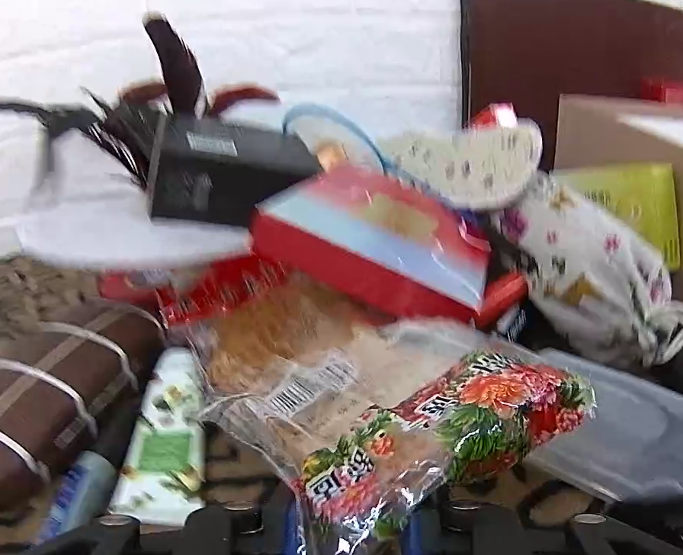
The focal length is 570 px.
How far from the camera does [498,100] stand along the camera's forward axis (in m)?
0.529

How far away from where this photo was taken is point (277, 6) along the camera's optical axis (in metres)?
0.448

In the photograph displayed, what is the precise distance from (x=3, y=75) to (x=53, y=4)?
6.7 centimetres

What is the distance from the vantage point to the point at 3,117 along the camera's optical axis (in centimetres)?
38.4

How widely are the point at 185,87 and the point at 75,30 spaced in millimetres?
166

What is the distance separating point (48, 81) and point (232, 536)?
42.2 centimetres

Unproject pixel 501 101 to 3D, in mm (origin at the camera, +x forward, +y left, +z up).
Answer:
(531, -154, 177)

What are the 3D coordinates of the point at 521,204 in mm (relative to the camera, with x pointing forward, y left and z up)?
(253, -82, 35)

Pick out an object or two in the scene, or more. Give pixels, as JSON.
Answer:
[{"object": "brown striped case", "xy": [46, 402]}]

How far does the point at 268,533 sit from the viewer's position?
96mm

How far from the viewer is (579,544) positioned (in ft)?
0.260

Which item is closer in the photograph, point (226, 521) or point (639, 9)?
point (226, 521)

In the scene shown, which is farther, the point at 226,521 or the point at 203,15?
the point at 203,15

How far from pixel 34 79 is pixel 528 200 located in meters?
0.373

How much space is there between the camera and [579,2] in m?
0.510

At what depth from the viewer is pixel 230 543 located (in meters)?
0.085

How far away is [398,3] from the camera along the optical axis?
1.599ft

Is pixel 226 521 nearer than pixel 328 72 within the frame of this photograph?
Yes
